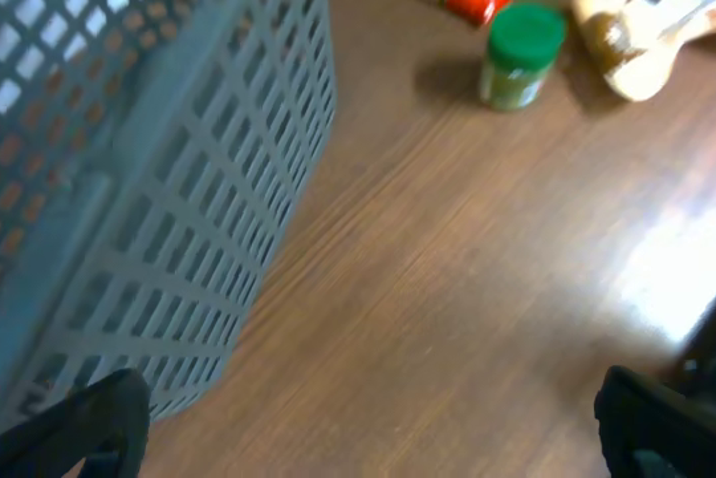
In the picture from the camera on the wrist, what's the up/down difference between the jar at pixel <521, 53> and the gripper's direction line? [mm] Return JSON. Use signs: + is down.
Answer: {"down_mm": -53}
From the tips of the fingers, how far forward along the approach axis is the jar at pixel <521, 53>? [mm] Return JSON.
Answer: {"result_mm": 349}
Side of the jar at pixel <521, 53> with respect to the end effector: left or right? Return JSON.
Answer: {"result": "right"}
